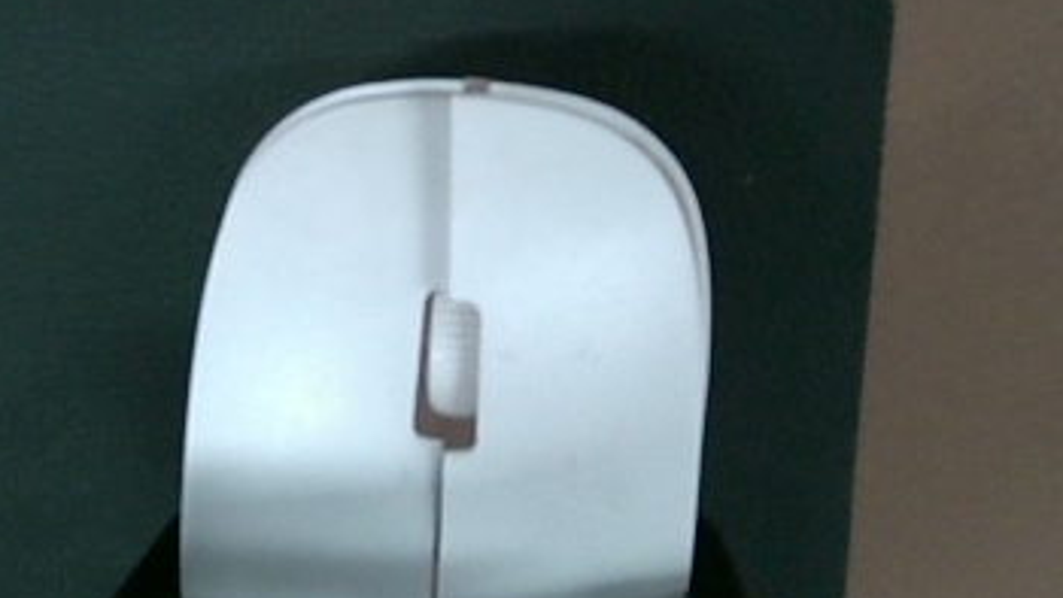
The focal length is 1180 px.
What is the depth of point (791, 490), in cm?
17.7
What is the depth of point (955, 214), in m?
0.16
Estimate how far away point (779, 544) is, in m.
0.18
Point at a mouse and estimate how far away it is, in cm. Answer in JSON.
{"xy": [447, 383], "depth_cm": 12.5}
